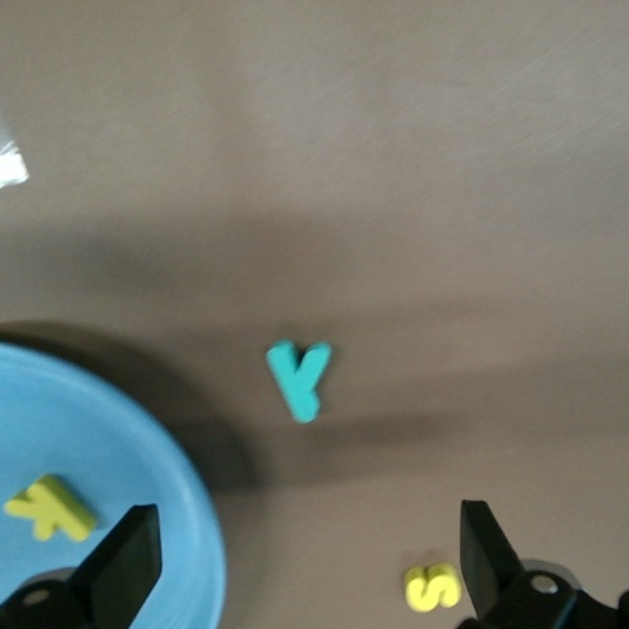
where's the blue plate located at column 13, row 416 from the tool tip, lateral vertical and depth
(in centimeters) A rough figure will do.
Answer: 13 centimetres left, 2 centimetres up, 5 centimetres forward
